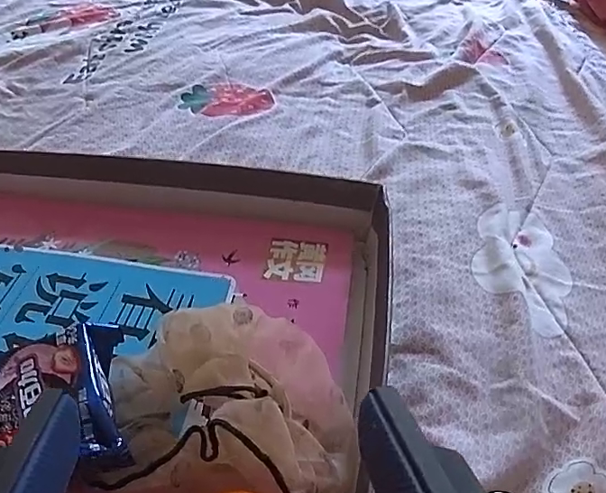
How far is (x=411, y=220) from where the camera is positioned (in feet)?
1.09

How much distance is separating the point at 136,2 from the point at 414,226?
0.46 m

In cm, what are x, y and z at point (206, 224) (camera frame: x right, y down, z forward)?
(-5.5, -1.3, 31.4)

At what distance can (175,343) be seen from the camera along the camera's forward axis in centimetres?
18.2

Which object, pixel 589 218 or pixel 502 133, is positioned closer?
pixel 589 218

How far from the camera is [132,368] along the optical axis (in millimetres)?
204

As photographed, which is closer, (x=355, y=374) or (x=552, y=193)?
(x=355, y=374)

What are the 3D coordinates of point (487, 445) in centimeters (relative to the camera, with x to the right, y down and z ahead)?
(8.0, 8.2, 21.5)

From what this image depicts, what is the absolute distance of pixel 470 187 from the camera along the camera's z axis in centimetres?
36.0

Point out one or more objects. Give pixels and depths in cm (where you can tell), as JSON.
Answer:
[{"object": "cloth drawstring bag", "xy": [256, 400], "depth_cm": 17.4}, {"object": "shallow cardboard tray", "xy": [378, 274]}, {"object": "blue Oreo pack", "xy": [98, 391], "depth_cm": 18.0}]

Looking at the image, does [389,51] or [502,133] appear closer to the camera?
[502,133]

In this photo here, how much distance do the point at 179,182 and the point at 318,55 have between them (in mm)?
251

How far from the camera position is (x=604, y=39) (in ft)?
2.17

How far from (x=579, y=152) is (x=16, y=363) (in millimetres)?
420

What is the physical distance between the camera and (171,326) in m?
0.19

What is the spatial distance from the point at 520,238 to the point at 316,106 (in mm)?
196

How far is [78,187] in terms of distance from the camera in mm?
326

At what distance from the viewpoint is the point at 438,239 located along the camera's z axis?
317 mm
